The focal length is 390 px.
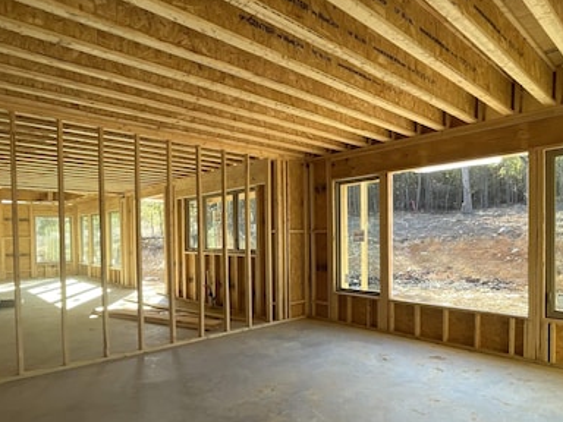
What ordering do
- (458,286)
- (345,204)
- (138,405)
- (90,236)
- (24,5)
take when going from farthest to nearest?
(90,236) > (458,286) > (345,204) > (138,405) > (24,5)

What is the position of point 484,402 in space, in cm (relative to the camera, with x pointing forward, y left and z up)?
(301, -174, -164)

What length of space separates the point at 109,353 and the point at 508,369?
15.0 ft

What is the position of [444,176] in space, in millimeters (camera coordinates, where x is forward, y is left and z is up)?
(11326, -4933, 971)

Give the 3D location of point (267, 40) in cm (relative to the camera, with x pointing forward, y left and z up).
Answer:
(298, 8, 122)

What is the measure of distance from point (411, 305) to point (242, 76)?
12.3 feet

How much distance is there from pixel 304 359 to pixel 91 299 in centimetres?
689

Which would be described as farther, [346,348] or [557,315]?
[346,348]

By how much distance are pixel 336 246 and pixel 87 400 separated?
4.10 meters

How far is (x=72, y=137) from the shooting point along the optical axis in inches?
218

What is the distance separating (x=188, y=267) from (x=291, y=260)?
356cm

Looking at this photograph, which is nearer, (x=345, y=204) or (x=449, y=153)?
(x=449, y=153)

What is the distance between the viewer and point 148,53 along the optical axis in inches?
128

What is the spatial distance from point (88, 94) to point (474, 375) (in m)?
4.79

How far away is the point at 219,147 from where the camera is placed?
5870 mm

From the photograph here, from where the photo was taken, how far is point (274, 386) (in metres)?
3.57

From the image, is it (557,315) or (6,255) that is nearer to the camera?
(557,315)

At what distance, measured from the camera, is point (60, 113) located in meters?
4.58

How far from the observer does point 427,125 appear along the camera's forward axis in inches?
190

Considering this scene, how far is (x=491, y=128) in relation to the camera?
4.57 metres

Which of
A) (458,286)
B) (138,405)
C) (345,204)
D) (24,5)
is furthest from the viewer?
(458,286)

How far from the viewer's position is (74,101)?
13.6 ft

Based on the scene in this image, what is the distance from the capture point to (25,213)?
48.2 feet
